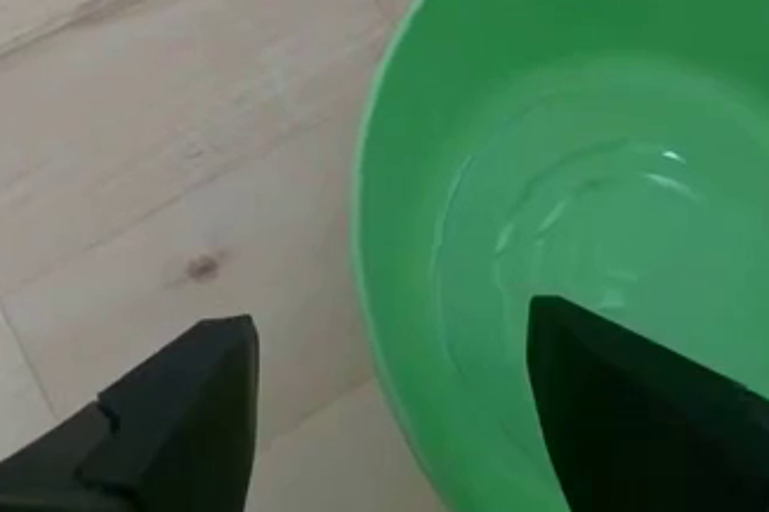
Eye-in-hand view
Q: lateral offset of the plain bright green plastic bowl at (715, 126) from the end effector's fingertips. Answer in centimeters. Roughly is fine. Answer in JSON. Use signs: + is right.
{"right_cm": 7}

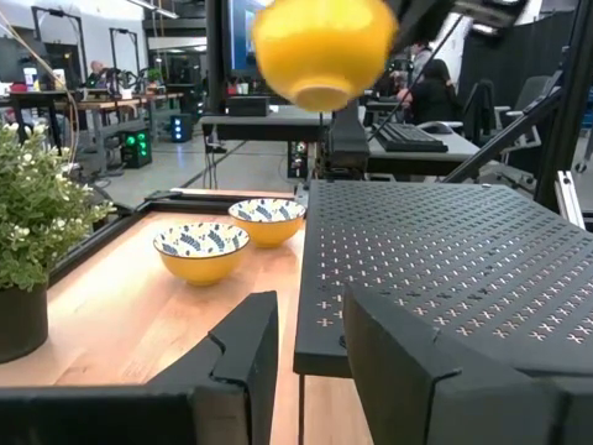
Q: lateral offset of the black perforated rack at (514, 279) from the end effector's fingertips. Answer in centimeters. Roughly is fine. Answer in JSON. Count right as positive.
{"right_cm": 14}

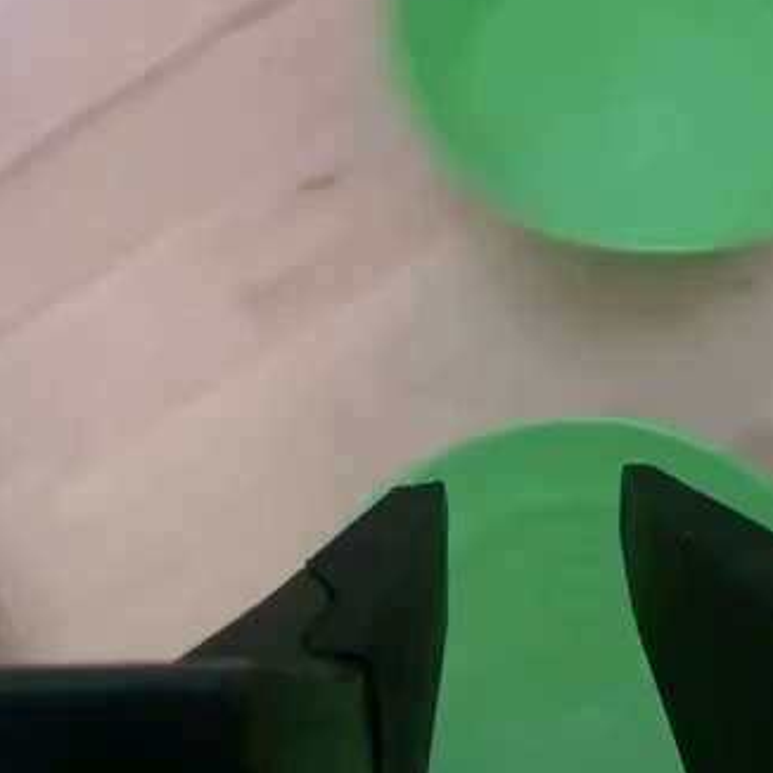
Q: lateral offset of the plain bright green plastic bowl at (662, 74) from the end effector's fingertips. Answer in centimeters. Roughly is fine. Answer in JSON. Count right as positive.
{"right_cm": 5}

